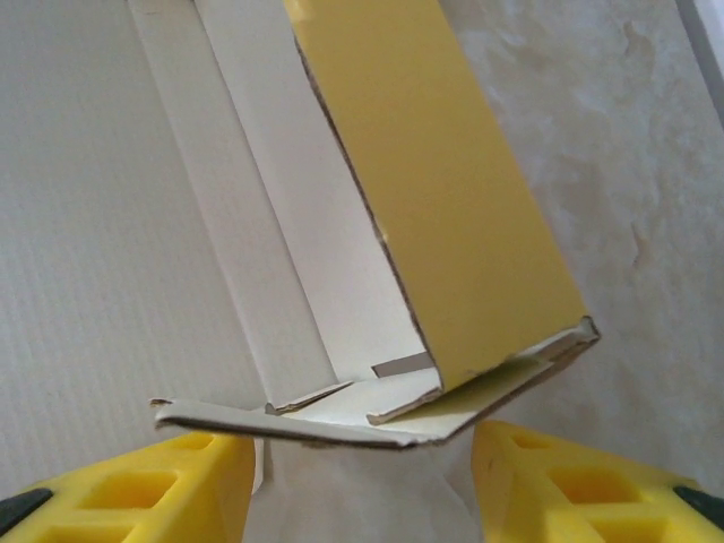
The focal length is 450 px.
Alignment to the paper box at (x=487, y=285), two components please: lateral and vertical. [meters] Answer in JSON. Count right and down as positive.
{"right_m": 0.017, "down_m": -0.044}
